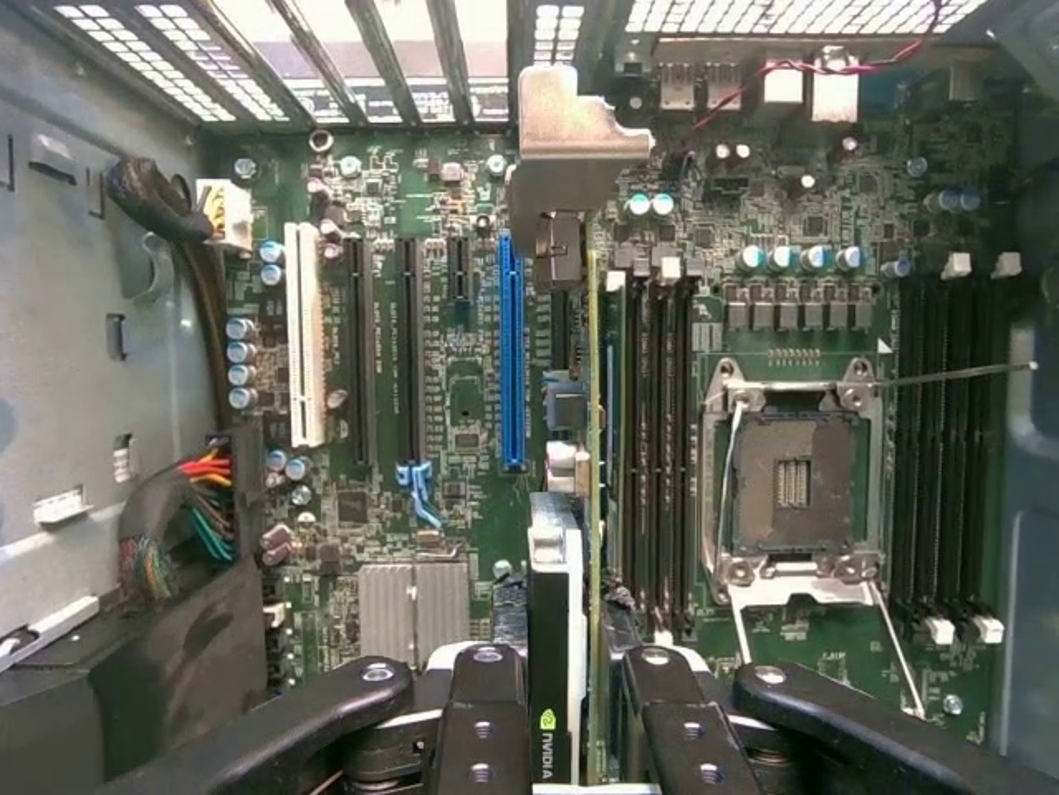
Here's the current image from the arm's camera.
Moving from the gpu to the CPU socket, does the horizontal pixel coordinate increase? yes
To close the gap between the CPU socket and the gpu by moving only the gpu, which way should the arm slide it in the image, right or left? right
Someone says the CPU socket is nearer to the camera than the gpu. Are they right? no
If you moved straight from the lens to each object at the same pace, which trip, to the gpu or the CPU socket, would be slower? the CPU socket
